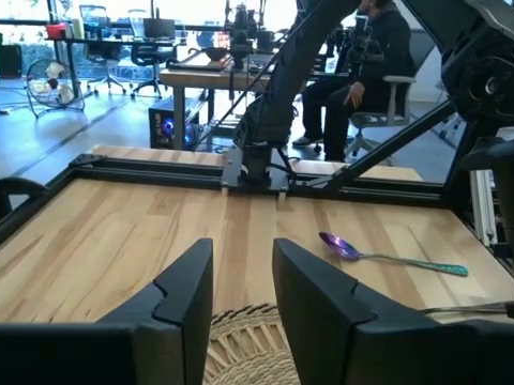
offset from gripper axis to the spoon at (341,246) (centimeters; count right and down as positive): +17.5, +18.7
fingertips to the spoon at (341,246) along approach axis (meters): 0.354
